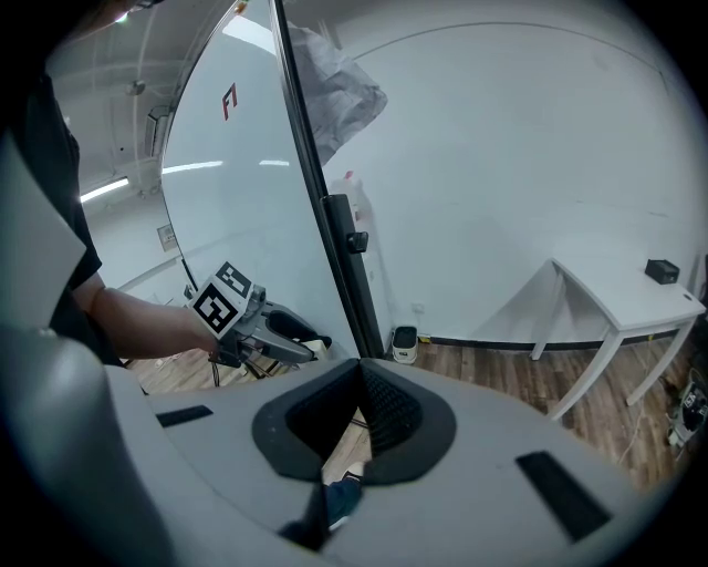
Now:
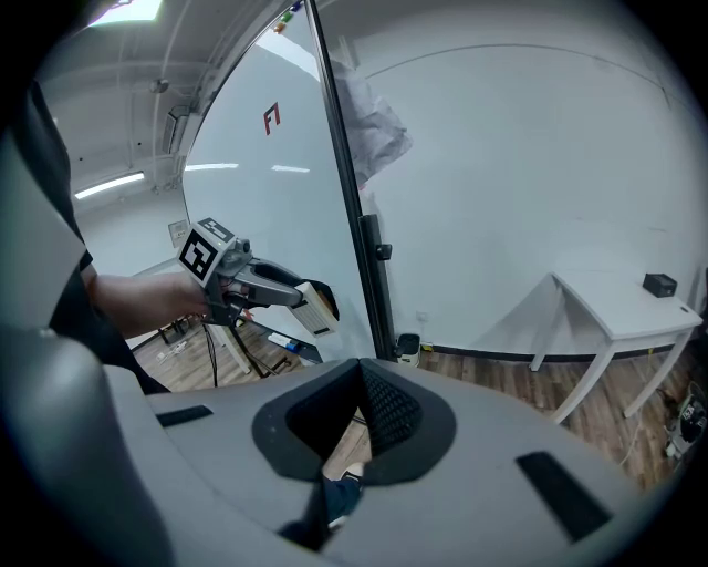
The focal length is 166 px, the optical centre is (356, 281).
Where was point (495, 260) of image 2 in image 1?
[492, 247]
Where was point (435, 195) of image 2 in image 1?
[426, 180]
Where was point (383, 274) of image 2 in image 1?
[358, 267]
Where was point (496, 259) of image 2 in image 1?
[493, 246]
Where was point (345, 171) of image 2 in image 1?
[303, 146]
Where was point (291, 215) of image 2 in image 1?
[253, 206]
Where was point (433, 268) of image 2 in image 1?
[427, 258]
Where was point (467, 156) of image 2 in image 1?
[459, 138]
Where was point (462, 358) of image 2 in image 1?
[462, 348]
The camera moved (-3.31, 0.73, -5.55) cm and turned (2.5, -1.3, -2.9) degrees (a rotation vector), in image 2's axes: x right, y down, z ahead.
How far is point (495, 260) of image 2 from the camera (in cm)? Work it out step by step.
Match in image 1: (492, 247)
Lens distortion: too large to triangulate
Depth ≈ 85.1 cm
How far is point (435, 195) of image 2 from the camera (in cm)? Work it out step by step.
Match in image 1: (426, 180)
Lens distortion: too large to triangulate
Depth ≈ 88.5 cm
